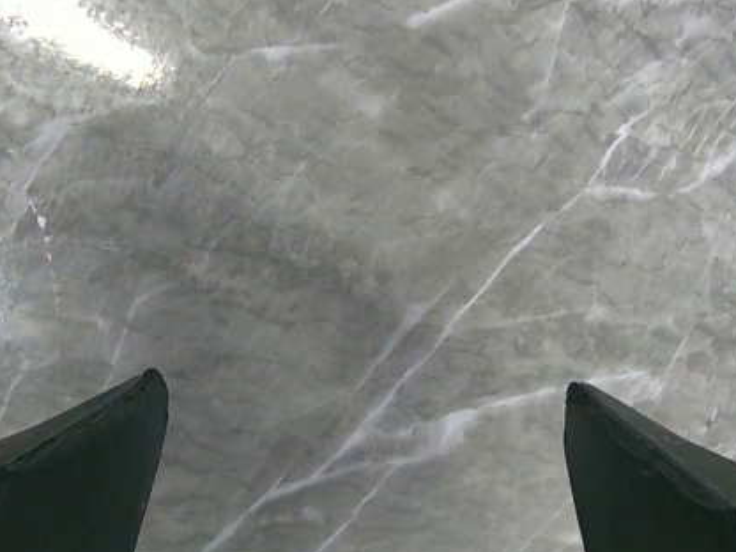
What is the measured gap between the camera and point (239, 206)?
197 millimetres

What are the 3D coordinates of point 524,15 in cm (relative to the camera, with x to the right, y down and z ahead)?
(4.9, -8.1, 21.7)

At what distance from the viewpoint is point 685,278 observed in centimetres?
26.0

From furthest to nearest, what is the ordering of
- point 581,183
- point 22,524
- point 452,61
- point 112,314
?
point 581,183, point 452,61, point 112,314, point 22,524

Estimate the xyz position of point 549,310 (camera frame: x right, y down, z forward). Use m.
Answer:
(0.064, 0.012, 0.241)

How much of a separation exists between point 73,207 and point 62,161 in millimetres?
12

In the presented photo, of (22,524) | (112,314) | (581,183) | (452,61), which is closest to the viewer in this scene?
(22,524)

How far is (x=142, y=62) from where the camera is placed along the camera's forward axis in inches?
7.18

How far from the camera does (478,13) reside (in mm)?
212

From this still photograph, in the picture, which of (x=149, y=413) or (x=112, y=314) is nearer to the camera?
(x=149, y=413)

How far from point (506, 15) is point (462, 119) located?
0.03m

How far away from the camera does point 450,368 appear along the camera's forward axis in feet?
0.76

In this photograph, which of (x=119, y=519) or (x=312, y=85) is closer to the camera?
(x=119, y=519)

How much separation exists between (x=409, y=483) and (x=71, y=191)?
140mm

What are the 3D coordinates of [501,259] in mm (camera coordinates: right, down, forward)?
(45, -5, 230)

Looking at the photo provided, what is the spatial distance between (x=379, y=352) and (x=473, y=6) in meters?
0.11

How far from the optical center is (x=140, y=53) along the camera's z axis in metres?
0.18

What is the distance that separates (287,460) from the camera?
0.22 metres

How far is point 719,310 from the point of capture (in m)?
0.27

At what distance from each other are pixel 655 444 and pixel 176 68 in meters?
0.15

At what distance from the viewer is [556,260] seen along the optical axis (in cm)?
23.8

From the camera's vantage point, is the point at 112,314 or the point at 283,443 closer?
the point at 112,314

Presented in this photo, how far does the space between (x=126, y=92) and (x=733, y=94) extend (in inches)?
8.22
